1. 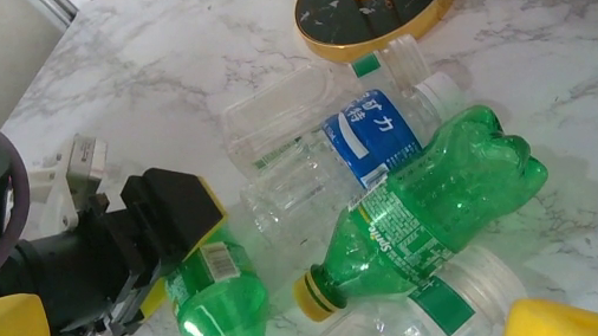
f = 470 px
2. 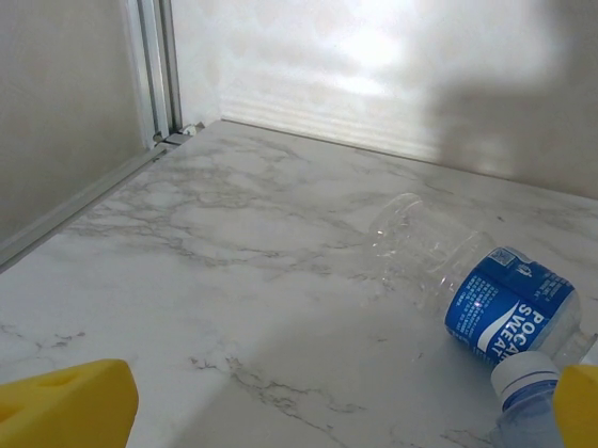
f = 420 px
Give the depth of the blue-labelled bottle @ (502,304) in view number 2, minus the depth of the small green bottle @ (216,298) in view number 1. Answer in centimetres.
-6.7 cm

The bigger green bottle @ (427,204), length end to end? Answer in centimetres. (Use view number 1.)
16.0 cm

